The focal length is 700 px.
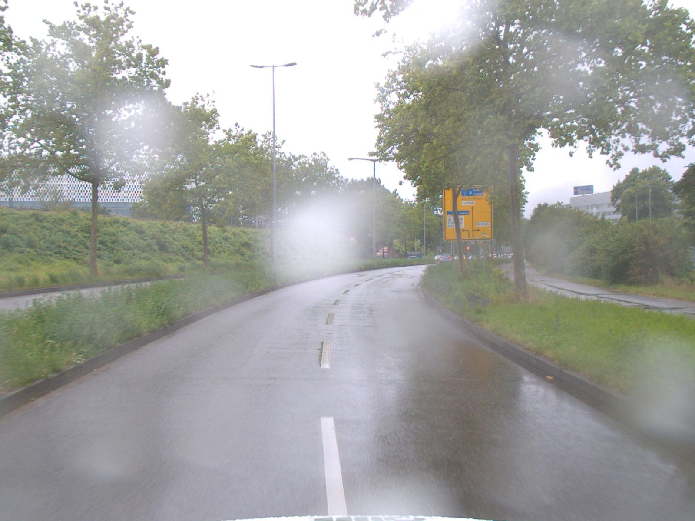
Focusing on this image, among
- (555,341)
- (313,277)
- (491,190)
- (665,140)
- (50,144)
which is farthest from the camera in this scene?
(491,190)

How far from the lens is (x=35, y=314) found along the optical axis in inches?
424

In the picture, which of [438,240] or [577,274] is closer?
[577,274]

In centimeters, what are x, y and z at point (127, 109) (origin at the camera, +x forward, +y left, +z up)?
(3483, 1100, 722)

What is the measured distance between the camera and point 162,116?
1429 inches

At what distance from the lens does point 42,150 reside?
112 ft

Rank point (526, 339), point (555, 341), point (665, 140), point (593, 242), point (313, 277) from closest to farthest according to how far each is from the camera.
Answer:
point (555, 341) → point (526, 339) → point (665, 140) → point (593, 242) → point (313, 277)

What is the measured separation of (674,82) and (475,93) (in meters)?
4.29

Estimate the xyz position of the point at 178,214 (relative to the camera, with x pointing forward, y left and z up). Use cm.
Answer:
(5440, 1314, 340)

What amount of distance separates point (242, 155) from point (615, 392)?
42.7 metres

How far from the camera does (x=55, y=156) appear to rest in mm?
33776

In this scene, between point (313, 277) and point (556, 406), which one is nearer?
point (556, 406)

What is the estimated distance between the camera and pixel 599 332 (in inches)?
425

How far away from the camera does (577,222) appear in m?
46.3

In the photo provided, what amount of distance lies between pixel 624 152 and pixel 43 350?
52.9 feet

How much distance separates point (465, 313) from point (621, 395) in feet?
30.2

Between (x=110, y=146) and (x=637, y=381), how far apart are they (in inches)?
1128

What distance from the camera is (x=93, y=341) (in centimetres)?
964

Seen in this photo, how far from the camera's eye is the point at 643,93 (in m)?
18.0

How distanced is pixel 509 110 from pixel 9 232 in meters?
48.6

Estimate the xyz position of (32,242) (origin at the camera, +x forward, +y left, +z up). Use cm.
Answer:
(5658, 2565, 136)

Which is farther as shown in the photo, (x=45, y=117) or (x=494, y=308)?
(x=45, y=117)

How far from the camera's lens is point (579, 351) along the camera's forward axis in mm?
9254
